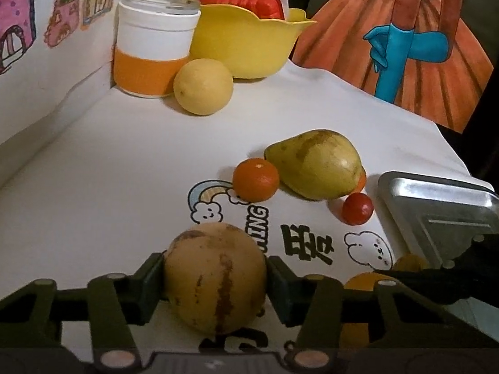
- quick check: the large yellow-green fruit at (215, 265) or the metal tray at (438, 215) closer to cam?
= large yellow-green fruit
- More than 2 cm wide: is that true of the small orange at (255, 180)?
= Yes.
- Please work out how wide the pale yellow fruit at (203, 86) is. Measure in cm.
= 6
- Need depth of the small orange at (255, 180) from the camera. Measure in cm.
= 22
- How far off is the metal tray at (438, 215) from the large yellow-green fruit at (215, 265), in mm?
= 252
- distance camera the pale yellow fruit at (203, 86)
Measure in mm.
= 295
